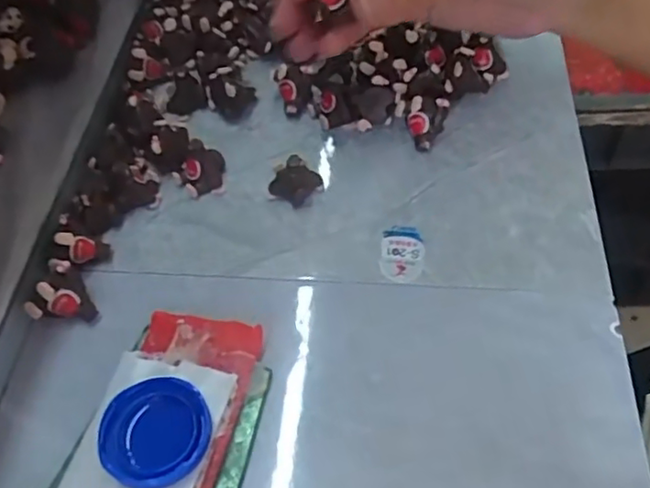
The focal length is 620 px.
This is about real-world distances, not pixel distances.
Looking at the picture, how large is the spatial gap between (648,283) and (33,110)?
104.6cm

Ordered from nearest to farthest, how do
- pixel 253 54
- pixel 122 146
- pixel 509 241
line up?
pixel 509 241 < pixel 122 146 < pixel 253 54

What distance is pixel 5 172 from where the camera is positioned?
285mm

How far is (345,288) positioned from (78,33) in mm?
207

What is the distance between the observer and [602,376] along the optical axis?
22.8cm

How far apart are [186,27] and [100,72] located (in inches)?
2.21

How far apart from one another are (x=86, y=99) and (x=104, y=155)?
3.8 centimetres

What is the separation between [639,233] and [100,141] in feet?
2.904

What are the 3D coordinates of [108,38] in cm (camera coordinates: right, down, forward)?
(-11.7, -11.1, 33.4)

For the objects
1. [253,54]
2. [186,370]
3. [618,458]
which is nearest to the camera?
[618,458]

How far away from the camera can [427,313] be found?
0.819ft

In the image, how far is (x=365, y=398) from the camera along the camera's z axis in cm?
22.9

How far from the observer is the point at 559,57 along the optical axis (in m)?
0.330

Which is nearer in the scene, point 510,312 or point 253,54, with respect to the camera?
point 510,312

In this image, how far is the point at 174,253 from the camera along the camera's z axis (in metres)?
0.277

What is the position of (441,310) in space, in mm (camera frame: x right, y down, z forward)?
(47, 27, 250)

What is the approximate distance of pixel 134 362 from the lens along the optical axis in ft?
0.784

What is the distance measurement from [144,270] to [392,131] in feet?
0.451

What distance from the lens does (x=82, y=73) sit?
317 millimetres

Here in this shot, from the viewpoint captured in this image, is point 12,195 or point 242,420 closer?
point 242,420

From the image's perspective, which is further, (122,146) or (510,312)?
(122,146)

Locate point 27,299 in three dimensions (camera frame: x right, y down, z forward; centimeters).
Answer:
(-11.9, 2.2, 24.7)

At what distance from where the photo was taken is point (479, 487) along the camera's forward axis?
0.210 m
